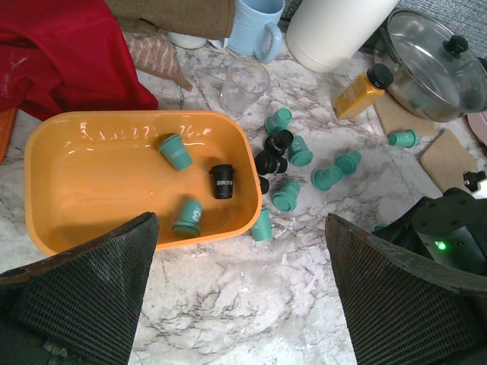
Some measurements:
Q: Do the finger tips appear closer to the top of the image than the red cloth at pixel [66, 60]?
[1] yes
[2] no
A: [2] no
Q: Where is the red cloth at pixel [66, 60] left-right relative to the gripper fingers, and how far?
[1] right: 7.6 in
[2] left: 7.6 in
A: [2] left: 7.6 in
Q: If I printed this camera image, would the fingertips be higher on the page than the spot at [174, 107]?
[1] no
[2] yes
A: [1] no
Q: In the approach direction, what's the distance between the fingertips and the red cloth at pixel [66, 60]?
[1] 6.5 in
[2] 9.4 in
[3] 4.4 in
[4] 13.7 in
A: [2] 9.4 in
